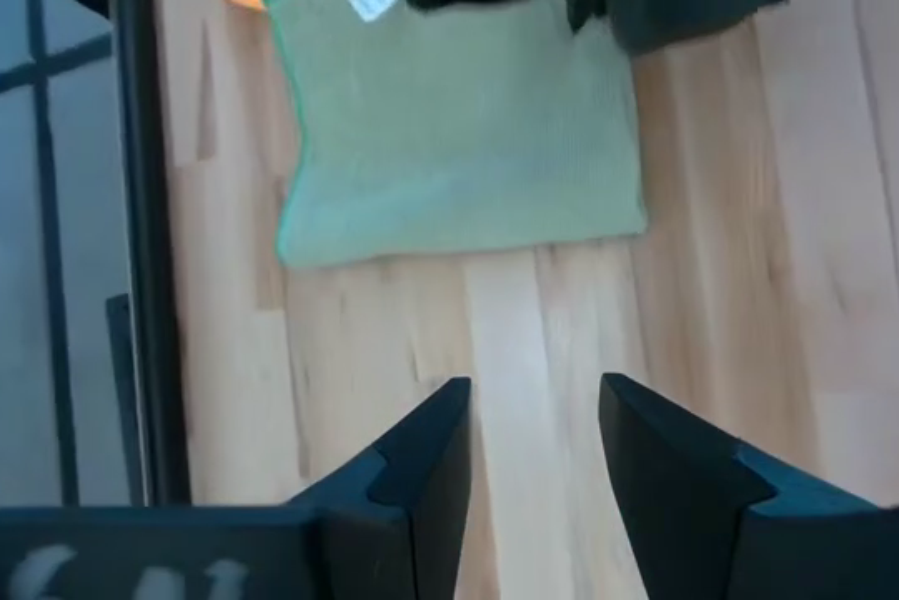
<question>Where does the green towel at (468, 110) sit relative to the end effector, in its frame, along all three axes?</question>
<answer>Move the gripper 2.0 cm left, 5.5 cm up and 25.2 cm forward.</answer>
